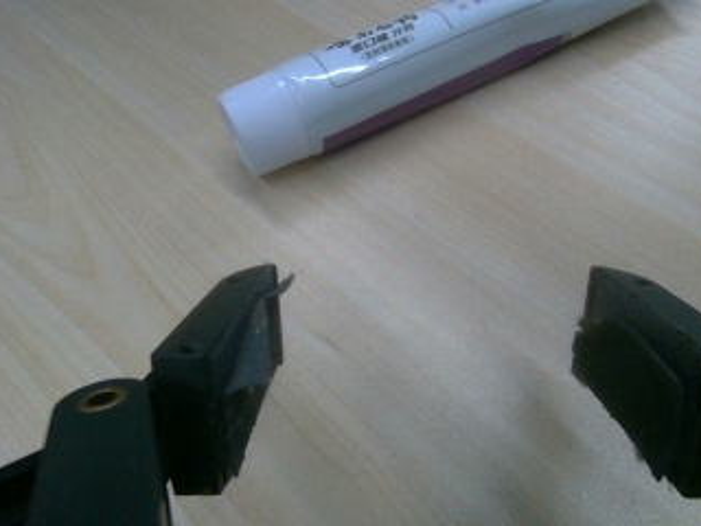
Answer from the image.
Please report the distance between the lens and the surface at (642,301). (in centimetres) Tell me briefly. -> Roughly 7.4 cm from the viewpoint.
Report the depth difference of the surface at (662,25) with respect to the surface at (73,356). (in centimetres) Tell me briefly. -> 4.3 cm more distance.
From the camera, how far is the surface at (452,406)? (in centimetres) Answer in a sentence. -> It's 12.1 cm away.
Tell me how far into the scene the surface at (454,193) sits, measured from the camera. (in centimetres) Answer in a sentence. -> I'd say 15.3 cm.
Say how far the surface at (309,283) is from the surface at (452,406). (in centimetres) Tell me briefly. -> 5.3 cm or so.
Between the surface at (662,25) and the surface at (454,193), what's the distance? (in centimetres) Answer in a sentence. -> It comes to 12.2 cm.
